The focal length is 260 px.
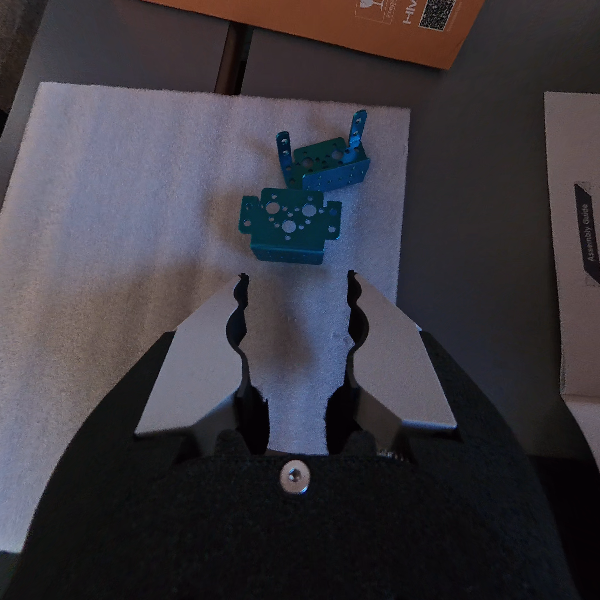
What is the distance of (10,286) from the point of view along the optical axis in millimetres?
174

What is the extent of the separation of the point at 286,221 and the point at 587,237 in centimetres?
19.8

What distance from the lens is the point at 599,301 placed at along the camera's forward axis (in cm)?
16.1

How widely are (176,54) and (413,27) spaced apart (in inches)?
6.91

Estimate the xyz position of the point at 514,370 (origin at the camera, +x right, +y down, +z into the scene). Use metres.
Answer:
(0.133, 0.044, 0.158)

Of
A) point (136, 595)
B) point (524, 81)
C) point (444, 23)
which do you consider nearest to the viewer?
point (136, 595)

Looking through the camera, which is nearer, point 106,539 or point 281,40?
point 106,539

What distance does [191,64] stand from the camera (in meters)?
0.199

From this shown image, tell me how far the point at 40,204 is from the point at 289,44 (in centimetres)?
21.9

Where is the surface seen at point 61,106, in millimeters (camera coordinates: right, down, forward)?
(-180, -146, 194)

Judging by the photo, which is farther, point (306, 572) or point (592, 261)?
point (592, 261)

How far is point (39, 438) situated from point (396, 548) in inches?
8.53

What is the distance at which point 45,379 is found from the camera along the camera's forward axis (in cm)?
16.4

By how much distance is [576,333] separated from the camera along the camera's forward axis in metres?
0.158

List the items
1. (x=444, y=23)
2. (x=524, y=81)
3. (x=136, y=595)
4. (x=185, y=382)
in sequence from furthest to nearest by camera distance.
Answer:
(x=524, y=81) > (x=444, y=23) > (x=185, y=382) > (x=136, y=595)

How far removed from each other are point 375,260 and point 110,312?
178 millimetres

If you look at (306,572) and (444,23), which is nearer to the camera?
(306,572)

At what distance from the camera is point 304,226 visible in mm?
146

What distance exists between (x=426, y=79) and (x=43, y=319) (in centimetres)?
31.8

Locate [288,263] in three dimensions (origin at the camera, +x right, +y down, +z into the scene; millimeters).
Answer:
(-8, -24, 168)

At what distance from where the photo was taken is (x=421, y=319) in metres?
0.165

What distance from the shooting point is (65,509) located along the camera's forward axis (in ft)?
0.160

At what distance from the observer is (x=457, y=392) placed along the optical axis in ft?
0.232
